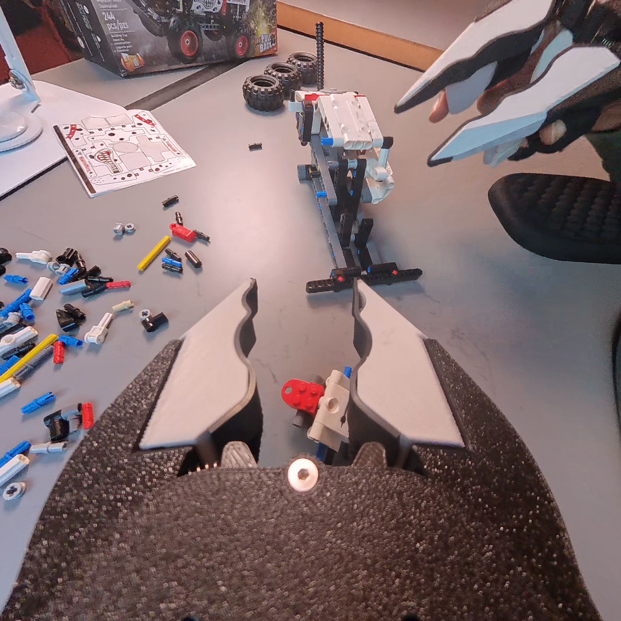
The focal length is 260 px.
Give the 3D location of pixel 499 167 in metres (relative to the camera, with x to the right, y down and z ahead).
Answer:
(0.252, -0.190, 0.347)

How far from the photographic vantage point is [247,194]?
0.274 m

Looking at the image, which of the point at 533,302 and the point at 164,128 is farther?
the point at 164,128

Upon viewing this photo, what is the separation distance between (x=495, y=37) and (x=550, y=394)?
248mm

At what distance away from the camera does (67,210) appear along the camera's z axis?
9.38 inches

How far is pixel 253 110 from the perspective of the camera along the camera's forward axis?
362mm

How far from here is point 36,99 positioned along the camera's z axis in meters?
0.305

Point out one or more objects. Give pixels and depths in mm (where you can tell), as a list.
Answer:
- sticker sheet [124, 147]: 285 mm
- black ridged rod [319, 53]: 257 mm
- small white-and-red block assembly [322, 403]: 148 mm
- product box [168, 30]: 360 mm
- black crossbeam [363, 277]

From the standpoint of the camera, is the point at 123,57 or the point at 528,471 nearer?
the point at 528,471

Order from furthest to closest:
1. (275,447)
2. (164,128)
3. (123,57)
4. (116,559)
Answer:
1. (123,57)
2. (164,128)
3. (275,447)
4. (116,559)

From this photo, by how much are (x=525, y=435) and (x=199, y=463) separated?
0.213 meters

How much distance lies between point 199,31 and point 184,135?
20.6 centimetres

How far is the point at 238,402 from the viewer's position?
2.78 inches

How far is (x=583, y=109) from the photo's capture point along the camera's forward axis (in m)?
0.157

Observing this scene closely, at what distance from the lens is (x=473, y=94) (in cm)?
20.8

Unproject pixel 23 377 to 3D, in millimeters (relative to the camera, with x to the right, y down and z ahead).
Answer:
(-182, 42, 165)

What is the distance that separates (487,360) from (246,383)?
20.2 cm

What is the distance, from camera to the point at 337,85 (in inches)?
16.91
